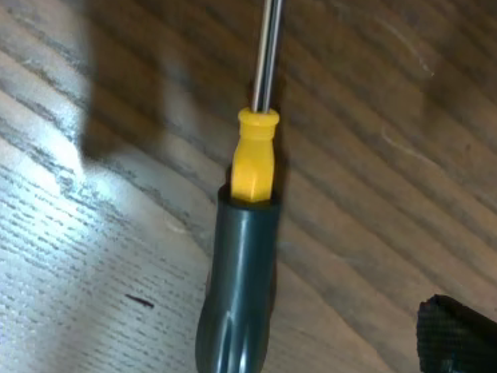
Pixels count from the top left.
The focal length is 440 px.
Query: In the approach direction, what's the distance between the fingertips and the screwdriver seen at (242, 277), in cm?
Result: 2.9
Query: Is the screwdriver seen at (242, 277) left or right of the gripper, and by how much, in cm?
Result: right: 1.1
